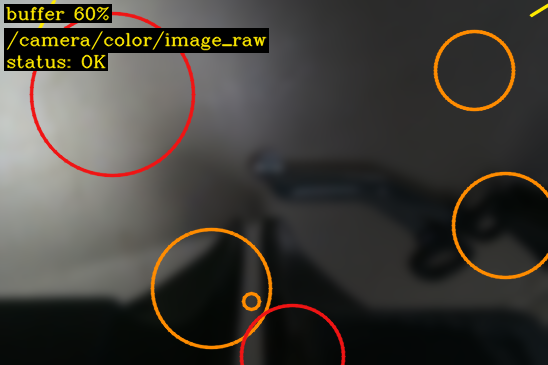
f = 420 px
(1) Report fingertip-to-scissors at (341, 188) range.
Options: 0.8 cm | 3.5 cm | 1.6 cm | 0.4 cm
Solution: 3.5 cm
